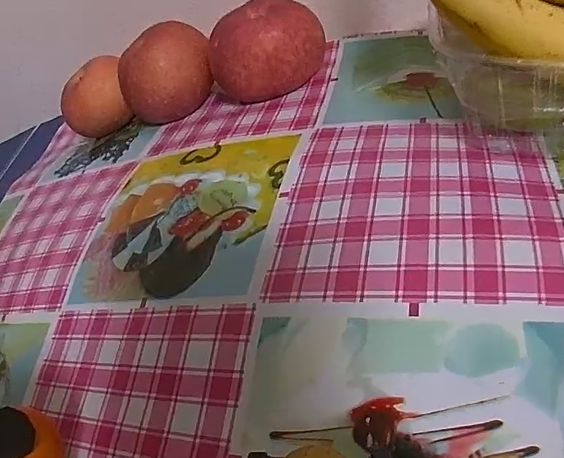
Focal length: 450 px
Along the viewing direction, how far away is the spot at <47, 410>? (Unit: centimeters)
The spot at <47, 410> sits about 18.5 cm away.
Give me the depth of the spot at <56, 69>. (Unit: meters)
Maybe 0.427 m.
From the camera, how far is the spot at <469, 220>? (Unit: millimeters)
171 mm from the camera.
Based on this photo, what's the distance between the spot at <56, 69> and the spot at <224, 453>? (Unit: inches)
roughly 17.6 in
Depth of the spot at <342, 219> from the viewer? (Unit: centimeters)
Somewhere near 19.5 cm.
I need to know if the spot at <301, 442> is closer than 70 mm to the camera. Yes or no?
no
